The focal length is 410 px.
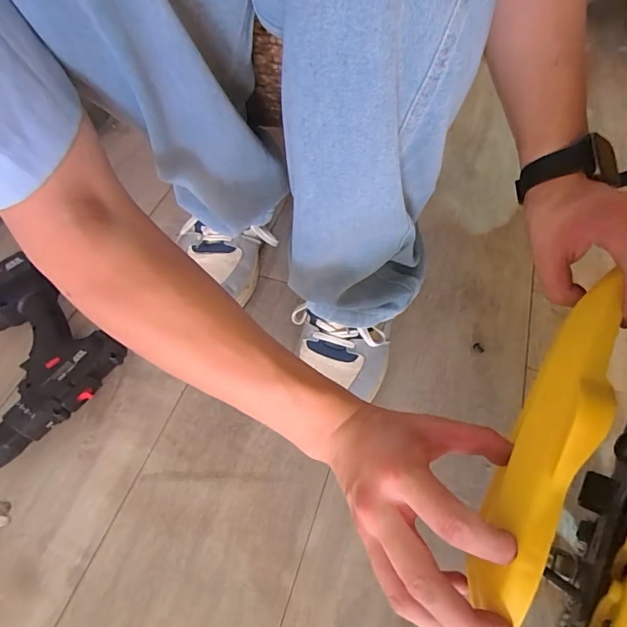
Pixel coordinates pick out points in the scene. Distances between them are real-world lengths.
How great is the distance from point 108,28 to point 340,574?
457mm

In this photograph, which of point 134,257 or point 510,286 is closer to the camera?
point 134,257

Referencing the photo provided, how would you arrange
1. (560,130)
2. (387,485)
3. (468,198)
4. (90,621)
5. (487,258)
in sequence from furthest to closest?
(468,198) → (487,258) → (90,621) → (560,130) → (387,485)

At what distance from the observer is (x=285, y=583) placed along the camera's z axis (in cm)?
38.6

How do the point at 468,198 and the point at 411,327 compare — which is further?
the point at 468,198

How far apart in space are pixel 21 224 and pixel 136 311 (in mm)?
83

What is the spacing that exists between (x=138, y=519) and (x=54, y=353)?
22.1 cm

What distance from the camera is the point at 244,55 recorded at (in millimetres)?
334

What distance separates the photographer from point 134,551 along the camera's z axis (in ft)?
1.346

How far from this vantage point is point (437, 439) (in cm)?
26.7

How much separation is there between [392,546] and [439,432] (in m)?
0.082

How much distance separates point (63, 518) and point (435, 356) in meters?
0.459

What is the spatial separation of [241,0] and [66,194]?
17.0 cm

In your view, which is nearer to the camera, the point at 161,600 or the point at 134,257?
the point at 134,257

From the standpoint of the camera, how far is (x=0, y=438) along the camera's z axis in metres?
0.441

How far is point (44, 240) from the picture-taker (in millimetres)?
264

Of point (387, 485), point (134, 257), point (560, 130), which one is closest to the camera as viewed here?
point (387, 485)

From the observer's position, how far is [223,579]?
38.9 centimetres

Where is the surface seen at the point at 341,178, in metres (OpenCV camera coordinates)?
(0.021, -0.093, 0.287)

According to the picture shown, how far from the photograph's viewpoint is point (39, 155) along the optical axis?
0.790ft

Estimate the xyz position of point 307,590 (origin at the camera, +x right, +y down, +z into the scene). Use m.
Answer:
(-0.004, 0.269, 0.382)

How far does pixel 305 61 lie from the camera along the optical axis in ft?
0.781

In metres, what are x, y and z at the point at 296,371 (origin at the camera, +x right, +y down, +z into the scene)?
(-0.012, 0.044, 0.298)
